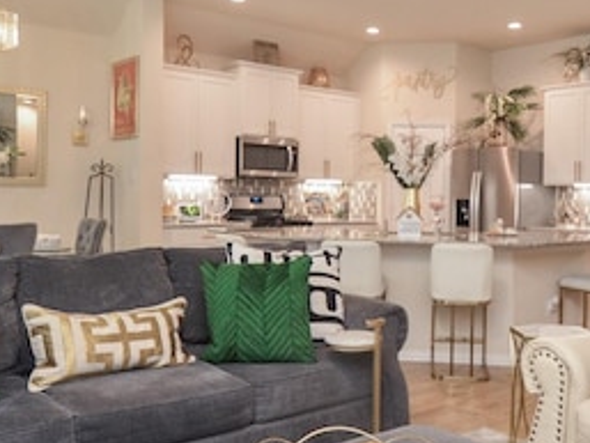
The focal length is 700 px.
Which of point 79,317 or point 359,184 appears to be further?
point 359,184

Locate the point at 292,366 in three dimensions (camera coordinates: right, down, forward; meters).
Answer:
(0.00, 0.58, 2.85)

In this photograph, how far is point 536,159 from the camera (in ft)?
24.3

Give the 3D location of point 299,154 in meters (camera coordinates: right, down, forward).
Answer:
(0.07, -0.72, 7.45)

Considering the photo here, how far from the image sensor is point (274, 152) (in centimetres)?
713

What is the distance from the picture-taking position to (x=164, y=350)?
280 cm

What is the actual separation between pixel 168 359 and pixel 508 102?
4376 millimetres

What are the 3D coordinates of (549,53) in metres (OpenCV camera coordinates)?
(2.85, -1.87, 7.48)

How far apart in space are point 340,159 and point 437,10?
6.93 feet

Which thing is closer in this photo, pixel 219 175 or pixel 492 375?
pixel 492 375

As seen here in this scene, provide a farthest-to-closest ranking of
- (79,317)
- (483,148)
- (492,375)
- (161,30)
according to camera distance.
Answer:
(483,148) > (161,30) > (492,375) > (79,317)

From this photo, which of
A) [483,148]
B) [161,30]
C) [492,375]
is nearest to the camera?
[492,375]

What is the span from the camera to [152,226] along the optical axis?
616 centimetres

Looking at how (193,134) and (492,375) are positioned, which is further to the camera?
(193,134)

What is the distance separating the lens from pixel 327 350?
299 centimetres

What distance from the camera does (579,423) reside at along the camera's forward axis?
2.33m

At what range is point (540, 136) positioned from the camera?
24.7 feet

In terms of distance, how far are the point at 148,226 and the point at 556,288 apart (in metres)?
3.40

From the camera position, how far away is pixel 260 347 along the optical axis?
287cm

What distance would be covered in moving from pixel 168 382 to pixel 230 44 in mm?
5228

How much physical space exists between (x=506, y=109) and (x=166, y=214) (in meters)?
3.31

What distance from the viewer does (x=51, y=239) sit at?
16.1ft

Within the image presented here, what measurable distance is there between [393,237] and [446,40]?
3678 millimetres
